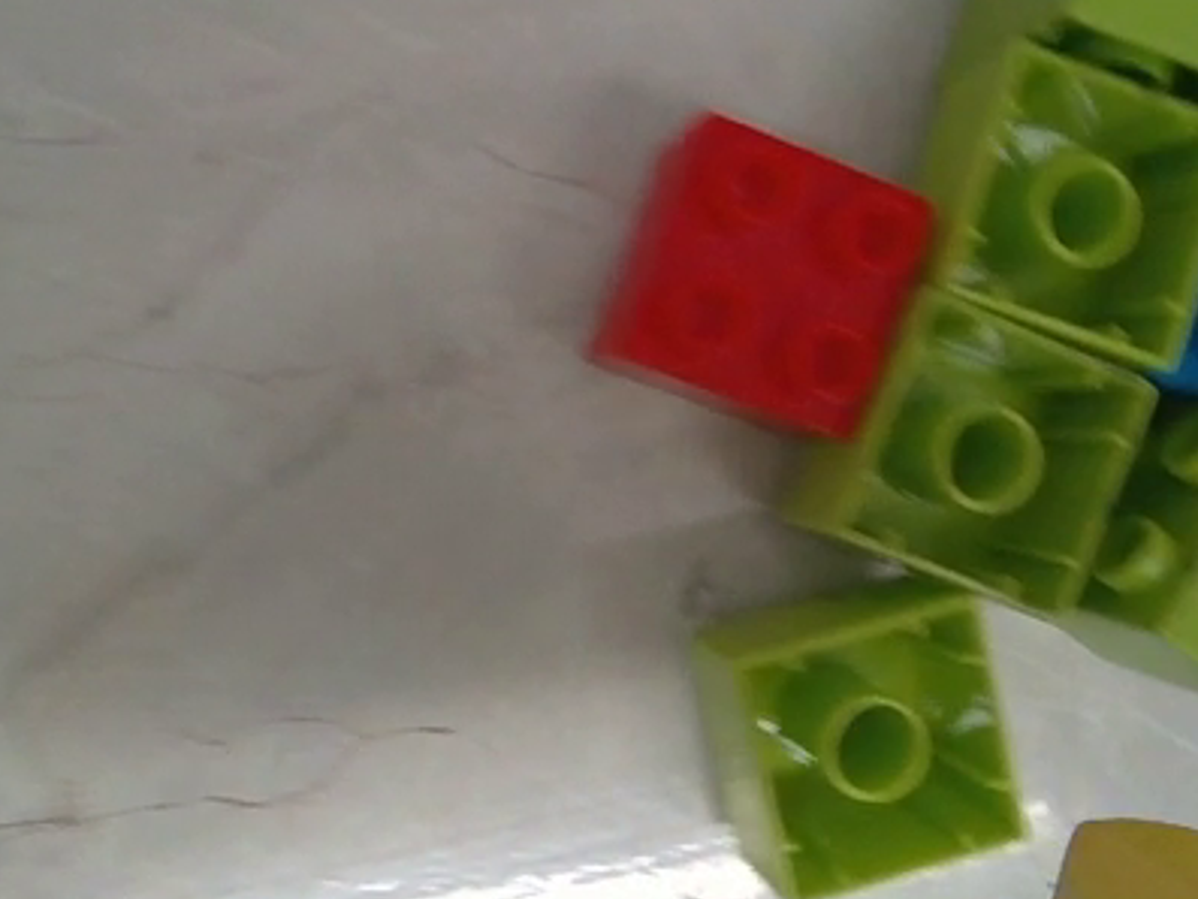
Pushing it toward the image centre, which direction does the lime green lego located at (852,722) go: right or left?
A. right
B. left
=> B. left
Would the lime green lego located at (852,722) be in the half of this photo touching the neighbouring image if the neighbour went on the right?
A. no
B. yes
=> B. yes
